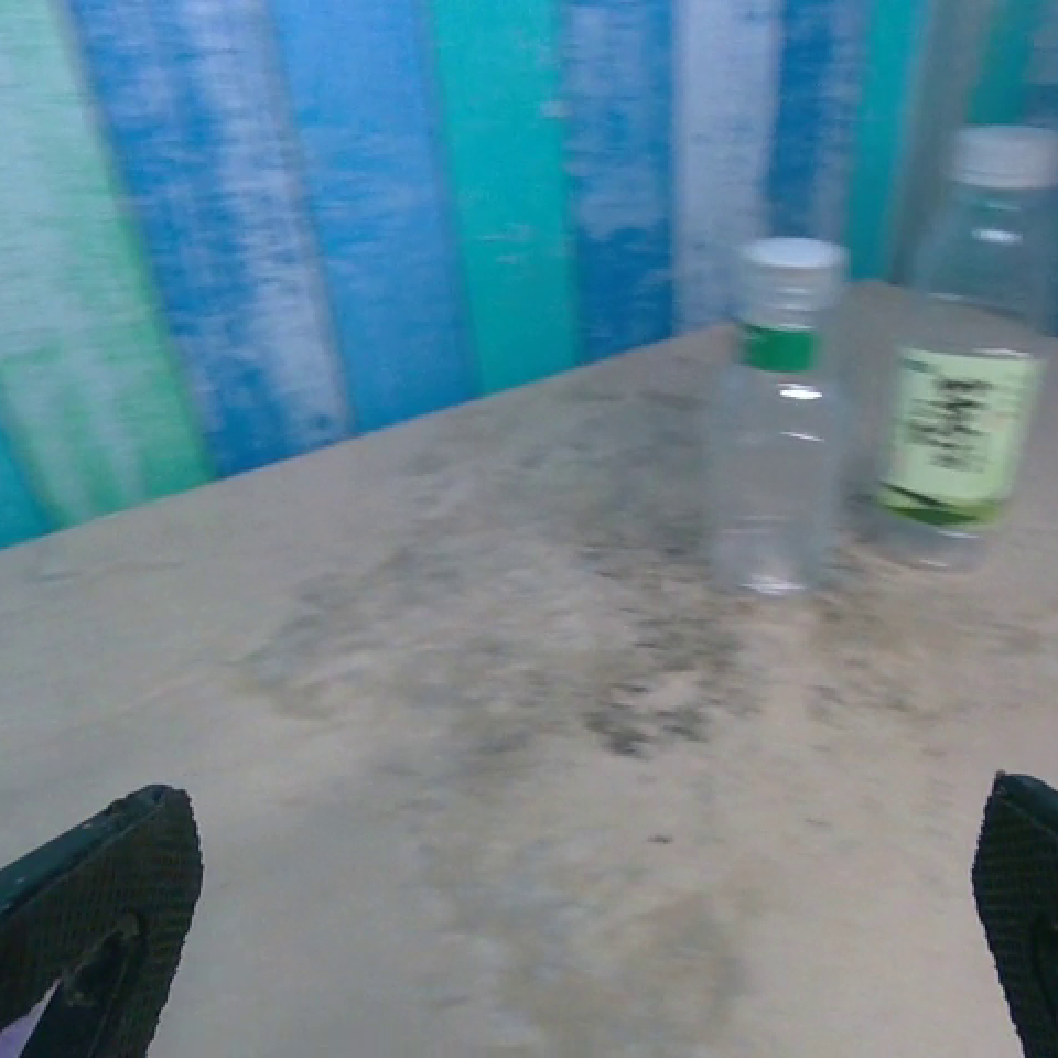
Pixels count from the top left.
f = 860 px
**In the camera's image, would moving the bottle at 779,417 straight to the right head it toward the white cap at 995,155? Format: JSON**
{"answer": "yes"}

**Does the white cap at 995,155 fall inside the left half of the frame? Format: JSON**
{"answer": "no"}

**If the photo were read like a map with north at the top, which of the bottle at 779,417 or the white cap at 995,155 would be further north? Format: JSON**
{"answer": "the white cap"}

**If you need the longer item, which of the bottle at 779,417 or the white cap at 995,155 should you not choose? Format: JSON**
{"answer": "the white cap"}

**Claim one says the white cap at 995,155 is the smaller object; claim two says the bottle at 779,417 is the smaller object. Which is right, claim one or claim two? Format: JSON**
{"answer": "claim one"}

